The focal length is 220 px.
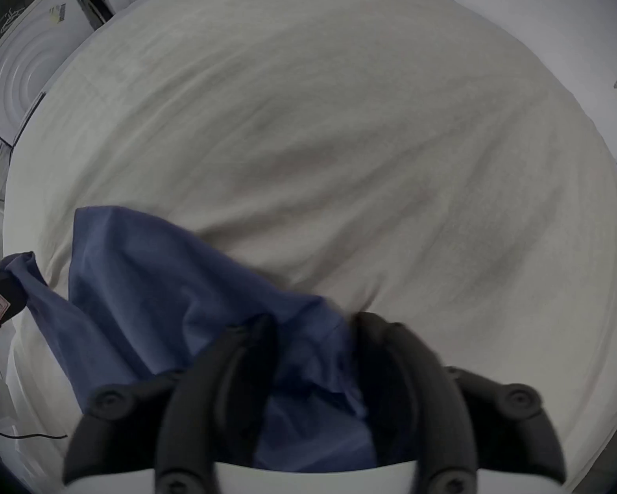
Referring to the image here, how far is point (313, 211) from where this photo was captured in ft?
0.367

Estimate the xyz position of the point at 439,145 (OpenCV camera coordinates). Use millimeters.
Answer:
(85, -64, 118)

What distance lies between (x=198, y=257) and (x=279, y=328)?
0.054 meters

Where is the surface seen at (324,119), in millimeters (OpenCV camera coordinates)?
(10, -77, 121)

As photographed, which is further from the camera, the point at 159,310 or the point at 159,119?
the point at 159,119

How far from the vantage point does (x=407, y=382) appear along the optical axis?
5.9cm

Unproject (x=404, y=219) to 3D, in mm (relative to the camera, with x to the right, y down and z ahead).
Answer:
(51, -14, 111)

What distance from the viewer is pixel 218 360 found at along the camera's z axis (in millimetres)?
70

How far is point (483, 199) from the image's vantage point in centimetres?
11.3

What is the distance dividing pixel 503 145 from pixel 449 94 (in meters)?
0.061

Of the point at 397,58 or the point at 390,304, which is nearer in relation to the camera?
the point at 390,304

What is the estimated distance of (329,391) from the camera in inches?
3.87

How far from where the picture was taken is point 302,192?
0.372ft

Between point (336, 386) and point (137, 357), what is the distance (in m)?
0.118

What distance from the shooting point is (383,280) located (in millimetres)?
107

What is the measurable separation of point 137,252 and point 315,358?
112 millimetres

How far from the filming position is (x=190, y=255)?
0.344 feet

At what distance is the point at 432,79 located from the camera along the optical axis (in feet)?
0.426

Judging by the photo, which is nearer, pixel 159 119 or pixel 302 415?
pixel 302 415

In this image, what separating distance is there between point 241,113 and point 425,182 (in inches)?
4.82

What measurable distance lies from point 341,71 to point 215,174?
4.68 inches
